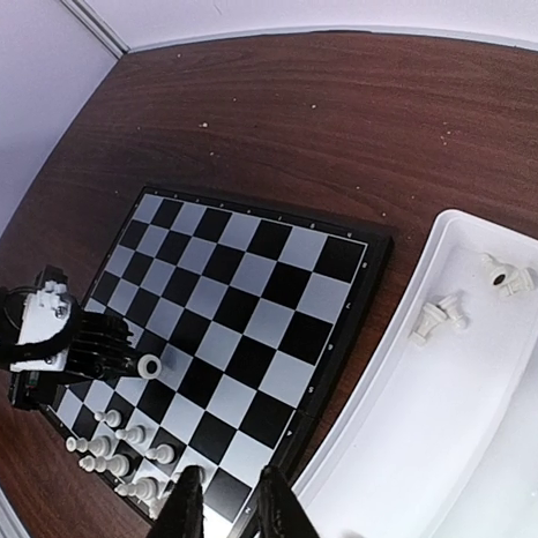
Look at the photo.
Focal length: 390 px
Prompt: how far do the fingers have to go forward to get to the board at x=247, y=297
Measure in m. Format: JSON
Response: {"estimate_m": 0.21}

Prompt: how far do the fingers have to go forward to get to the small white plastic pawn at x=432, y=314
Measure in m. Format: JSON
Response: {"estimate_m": 0.14}

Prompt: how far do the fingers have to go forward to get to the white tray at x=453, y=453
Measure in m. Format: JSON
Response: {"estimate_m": 0.08}

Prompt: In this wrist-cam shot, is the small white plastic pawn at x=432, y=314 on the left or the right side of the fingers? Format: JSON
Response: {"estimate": "right"}

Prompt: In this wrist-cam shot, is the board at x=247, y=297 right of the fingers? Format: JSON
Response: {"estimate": true}

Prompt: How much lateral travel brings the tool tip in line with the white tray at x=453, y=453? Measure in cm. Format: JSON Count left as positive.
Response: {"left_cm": -14}

